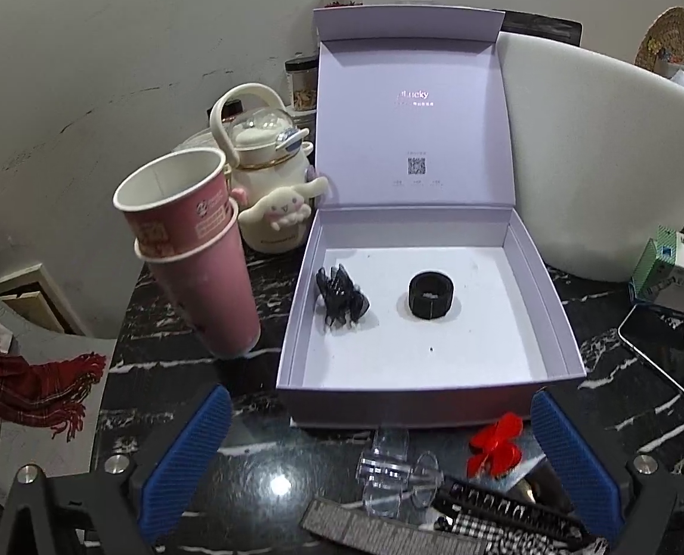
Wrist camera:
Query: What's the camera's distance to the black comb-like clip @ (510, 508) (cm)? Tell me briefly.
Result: Close to 17.7 cm.
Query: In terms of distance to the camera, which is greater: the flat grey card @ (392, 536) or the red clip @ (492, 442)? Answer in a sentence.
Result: It's the red clip.
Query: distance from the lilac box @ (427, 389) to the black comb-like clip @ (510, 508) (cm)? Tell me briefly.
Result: approx 9.9 cm
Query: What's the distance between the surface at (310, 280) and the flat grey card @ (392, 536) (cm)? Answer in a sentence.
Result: That's roughly 23.6 cm.
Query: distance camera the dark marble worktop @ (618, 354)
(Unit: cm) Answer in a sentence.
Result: It's about 27.6 cm away.
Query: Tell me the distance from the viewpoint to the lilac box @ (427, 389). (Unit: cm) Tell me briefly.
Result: Depth: 22.5 cm.
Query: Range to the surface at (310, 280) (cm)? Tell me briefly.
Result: About 34.9 cm from the camera.
